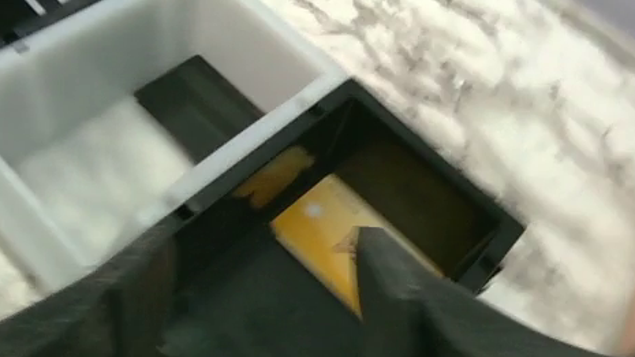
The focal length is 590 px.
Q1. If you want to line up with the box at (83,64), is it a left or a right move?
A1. left

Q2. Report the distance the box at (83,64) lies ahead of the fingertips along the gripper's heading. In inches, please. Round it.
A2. 7

